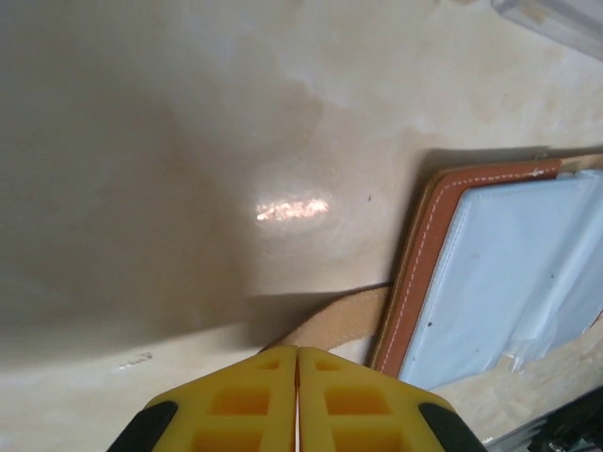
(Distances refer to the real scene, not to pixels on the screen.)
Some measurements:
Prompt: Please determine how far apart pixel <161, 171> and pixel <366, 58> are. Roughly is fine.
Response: That's roughly 2 in.

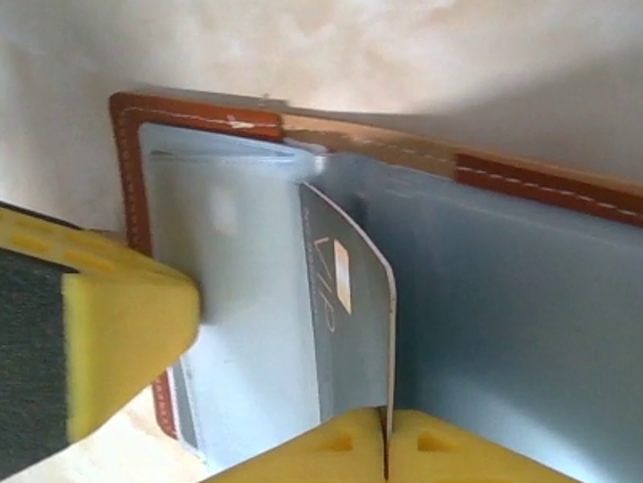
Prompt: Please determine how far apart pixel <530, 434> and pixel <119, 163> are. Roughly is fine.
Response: That's roughly 5 in.

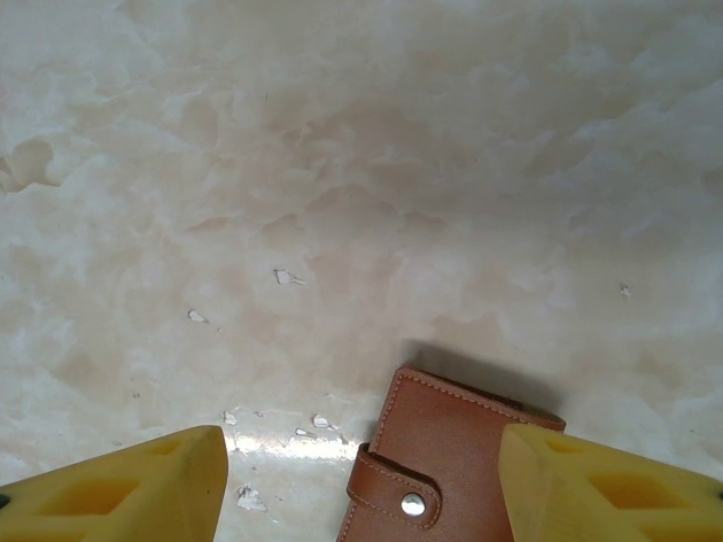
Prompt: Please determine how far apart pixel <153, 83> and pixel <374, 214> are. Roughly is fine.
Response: That's roughly 5 in.

